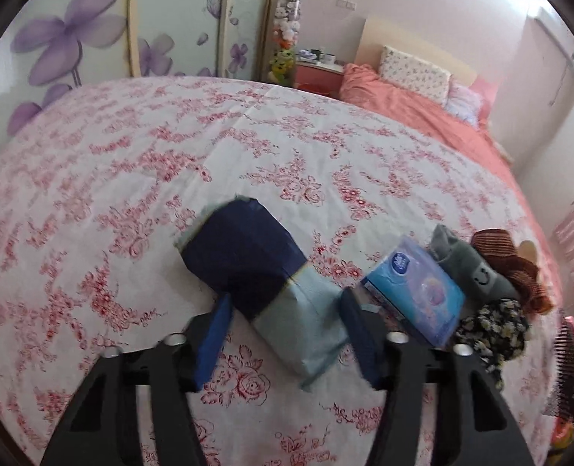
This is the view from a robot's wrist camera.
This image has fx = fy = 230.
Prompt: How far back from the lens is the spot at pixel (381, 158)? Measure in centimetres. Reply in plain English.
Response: The camera sees the spot at pixel (381, 158) at a depth of 25.2 centimetres.

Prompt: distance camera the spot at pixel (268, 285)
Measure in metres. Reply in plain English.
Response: In camera coordinates, the spot at pixel (268, 285) has a depth of 0.110 metres.

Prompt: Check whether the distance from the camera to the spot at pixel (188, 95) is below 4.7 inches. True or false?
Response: False

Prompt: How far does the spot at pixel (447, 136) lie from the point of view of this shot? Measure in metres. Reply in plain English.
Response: The range from the camera to the spot at pixel (447, 136) is 1.128 metres.

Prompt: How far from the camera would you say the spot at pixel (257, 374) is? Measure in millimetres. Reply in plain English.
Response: The range from the camera to the spot at pixel (257, 374) is 108 millimetres.

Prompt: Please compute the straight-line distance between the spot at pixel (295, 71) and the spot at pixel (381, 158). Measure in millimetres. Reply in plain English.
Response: From the spot at pixel (295, 71) to the spot at pixel (381, 158) it is 1903 millimetres.

